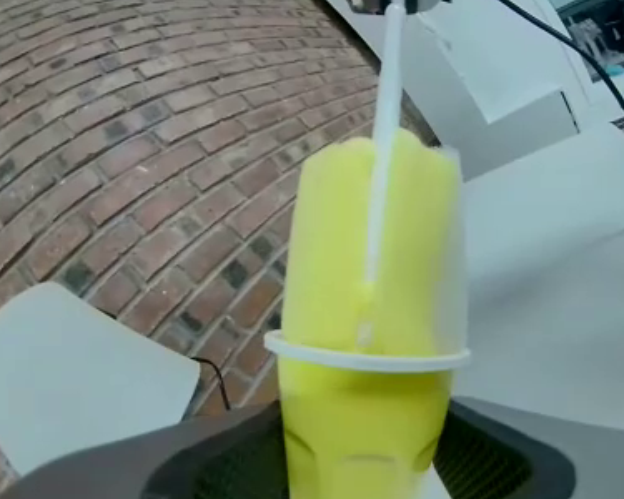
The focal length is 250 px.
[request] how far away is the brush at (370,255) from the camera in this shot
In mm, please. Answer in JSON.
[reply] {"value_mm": 64}
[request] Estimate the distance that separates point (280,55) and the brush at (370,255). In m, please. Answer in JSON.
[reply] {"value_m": 0.909}
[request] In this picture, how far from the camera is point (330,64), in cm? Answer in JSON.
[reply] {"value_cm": 86.5}
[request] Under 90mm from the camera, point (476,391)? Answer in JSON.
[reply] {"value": false}
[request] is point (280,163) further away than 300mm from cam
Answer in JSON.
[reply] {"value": true}
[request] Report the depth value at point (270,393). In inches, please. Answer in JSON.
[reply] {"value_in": 16.0}
